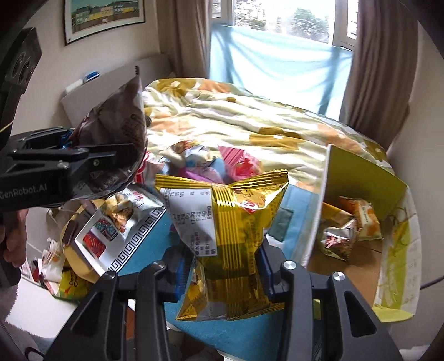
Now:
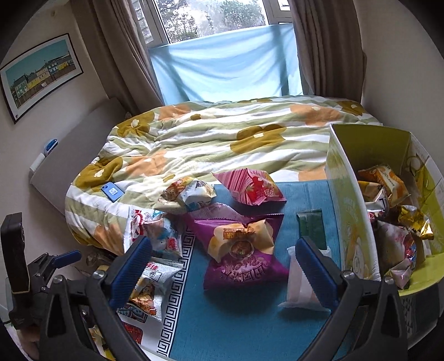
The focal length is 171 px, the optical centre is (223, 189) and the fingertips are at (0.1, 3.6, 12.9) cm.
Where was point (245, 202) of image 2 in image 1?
[232, 175]
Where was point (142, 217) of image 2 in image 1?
[149, 157]
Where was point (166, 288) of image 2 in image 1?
[142, 218]
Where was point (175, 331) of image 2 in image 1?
[131, 257]
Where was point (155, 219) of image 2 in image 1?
[158, 162]
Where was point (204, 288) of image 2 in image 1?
[170, 230]
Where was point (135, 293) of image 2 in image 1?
[116, 209]
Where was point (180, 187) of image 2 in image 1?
[188, 146]
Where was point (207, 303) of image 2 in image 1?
[168, 244]
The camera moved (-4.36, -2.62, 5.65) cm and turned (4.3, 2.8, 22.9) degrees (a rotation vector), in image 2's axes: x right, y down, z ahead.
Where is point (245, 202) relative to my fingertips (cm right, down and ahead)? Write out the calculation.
Same point in image 1: (232, 175)
Lens distortion: small
Corrected for the turn = (232, 175) rotated by (-4.3, -2.8, -22.9) degrees = (220, 187)
Shift in x = 220 - 245 = -25 px
Pixels from centre = 220 - 223 = -3 px
Depth = (focal length * move right - pixels from centre * move ahead) / shift = (171 * (-4.36) - (-3) * 5.65) / (-25) = (-745.56 - (-16.95)) / (-25) = -728.61 / (-25) = 29.1 cm
Right of the camera ~ 3.9 cm
Down from the camera ~ 2.3 cm
Offset = (right, down, depth) - fingertips = (3.9, 2.3, 29.1) - (0.1, 3.6, 12.9) = (3.8, -1.3, 16.2) cm
Between the fingers? no
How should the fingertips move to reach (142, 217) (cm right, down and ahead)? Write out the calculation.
Same point in image 1: (149, 157)
Lens distortion: too large to triangulate
Depth ~ 29.8 cm
Right of the camera ~ -15.3 cm
Down from the camera ~ 5.4 cm
Offset = (right, down, depth) - fingertips = (-15.3, 5.4, 29.8) - (0.1, 3.6, 12.9) = (-15.4, 1.8, 16.9) cm
Between the fingers? no
